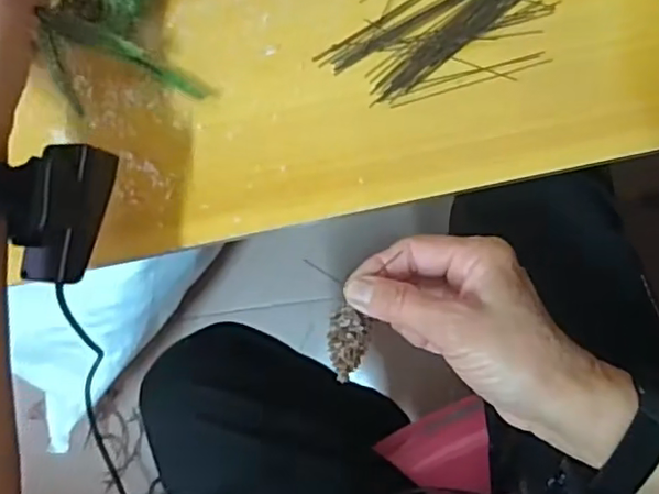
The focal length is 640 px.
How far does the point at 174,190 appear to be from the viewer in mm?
417

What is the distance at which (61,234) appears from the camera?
0.345 meters

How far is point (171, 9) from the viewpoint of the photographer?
424 mm

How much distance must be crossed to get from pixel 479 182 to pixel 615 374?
0.135 meters

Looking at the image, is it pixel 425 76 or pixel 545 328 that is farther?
pixel 425 76

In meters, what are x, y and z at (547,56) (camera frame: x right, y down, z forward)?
(0.133, -0.116, 0.362)

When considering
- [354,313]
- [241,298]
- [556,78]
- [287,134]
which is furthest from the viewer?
[241,298]

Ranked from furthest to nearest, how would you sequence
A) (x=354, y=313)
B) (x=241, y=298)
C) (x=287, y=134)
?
1. (x=241, y=298)
2. (x=287, y=134)
3. (x=354, y=313)

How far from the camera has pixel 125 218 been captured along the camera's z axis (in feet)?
1.390

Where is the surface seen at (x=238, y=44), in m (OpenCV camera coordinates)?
(-0.054, -0.128, 0.408)

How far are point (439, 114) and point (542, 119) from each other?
0.204ft

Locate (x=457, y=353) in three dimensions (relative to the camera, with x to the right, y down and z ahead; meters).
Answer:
(0.060, 0.048, 0.294)

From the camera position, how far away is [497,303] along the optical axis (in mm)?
293

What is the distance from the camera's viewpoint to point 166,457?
0.532 m

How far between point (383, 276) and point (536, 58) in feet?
0.539

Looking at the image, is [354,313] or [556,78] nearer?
[354,313]

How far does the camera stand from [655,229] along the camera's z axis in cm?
80.6

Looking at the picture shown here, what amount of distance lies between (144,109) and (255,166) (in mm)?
82

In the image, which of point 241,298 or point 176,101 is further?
point 241,298

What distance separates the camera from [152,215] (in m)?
0.419

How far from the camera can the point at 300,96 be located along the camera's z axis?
0.400 meters

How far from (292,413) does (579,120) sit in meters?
0.335

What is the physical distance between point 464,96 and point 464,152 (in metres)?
0.035
